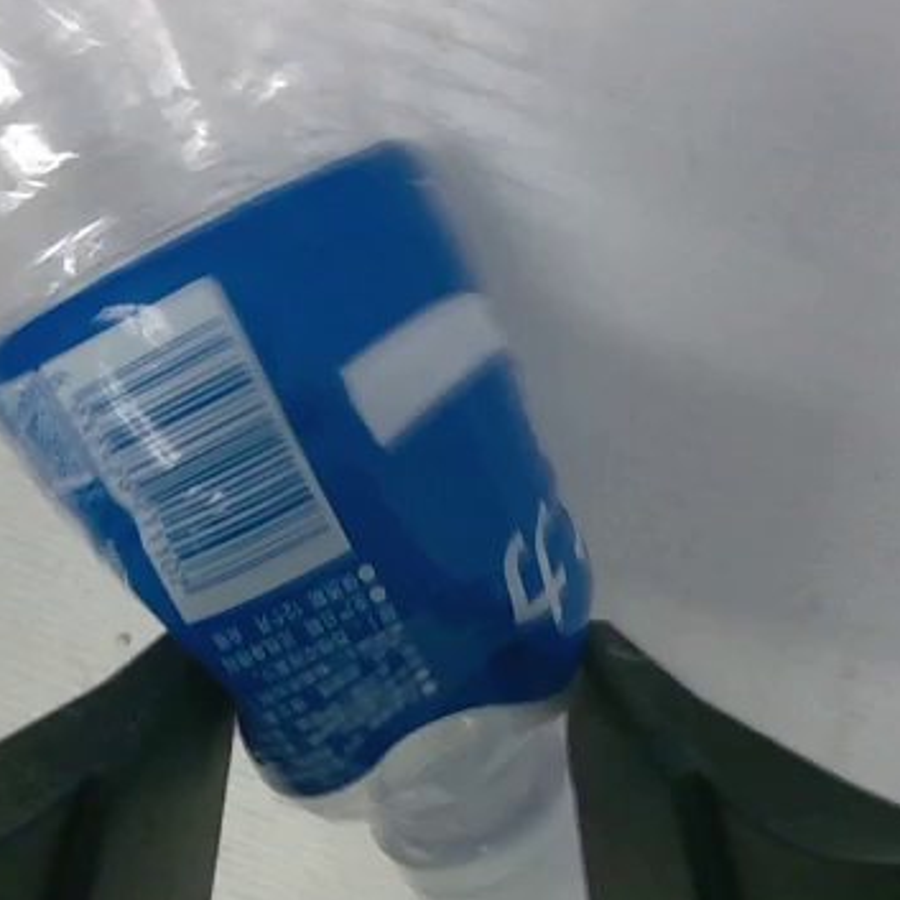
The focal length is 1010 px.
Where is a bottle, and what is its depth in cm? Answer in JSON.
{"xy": [100, 110], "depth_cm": 15.6}
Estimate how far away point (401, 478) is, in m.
0.110
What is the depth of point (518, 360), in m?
0.162
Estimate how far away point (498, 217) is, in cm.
15.4
